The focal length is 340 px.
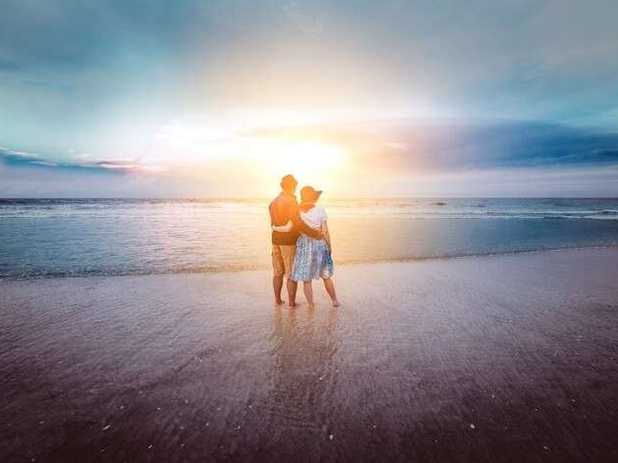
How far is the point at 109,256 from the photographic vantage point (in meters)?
9.98

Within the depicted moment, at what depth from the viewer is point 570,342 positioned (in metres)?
4.55

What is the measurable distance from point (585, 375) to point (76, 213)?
115ft

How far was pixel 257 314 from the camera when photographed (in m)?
5.53

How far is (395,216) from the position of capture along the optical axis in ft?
98.7

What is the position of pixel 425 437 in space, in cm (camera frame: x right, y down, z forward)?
(95, 169, 282)

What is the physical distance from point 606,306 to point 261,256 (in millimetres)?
8197

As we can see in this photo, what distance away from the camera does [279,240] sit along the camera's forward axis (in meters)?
5.80

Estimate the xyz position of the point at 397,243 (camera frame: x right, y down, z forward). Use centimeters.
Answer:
(350, 49, 1370)

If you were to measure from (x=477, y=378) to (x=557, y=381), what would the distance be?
2.61 feet

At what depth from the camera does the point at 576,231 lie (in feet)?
64.0

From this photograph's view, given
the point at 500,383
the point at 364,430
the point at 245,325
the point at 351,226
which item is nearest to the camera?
the point at 364,430

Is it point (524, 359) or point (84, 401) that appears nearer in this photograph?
point (84, 401)

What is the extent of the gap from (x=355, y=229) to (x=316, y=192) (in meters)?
13.4

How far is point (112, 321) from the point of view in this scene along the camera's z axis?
199 inches

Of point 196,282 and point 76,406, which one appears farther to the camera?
point 196,282

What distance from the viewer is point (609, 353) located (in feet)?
13.9

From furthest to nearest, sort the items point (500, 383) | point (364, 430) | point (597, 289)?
point (597, 289) → point (500, 383) → point (364, 430)

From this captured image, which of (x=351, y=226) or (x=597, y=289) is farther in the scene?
(x=351, y=226)

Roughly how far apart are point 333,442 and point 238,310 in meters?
3.28

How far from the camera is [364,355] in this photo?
4.18 m

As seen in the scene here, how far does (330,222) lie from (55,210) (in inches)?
1144

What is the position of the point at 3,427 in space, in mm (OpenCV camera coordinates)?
(-2548, 1639, 2720)
